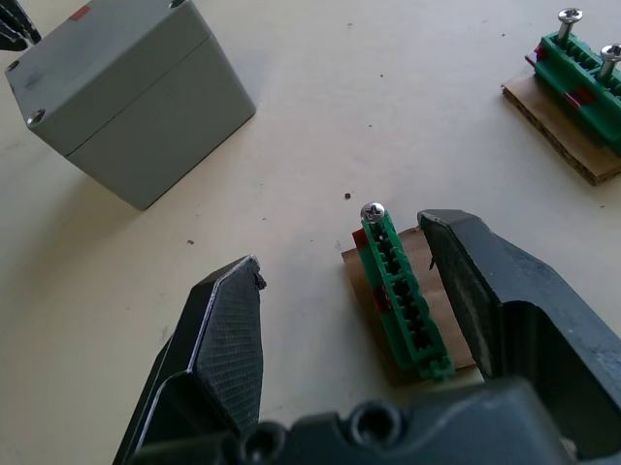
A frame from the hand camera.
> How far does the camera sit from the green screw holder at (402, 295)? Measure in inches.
4.3 in
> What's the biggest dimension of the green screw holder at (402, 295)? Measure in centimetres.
5.4 cm
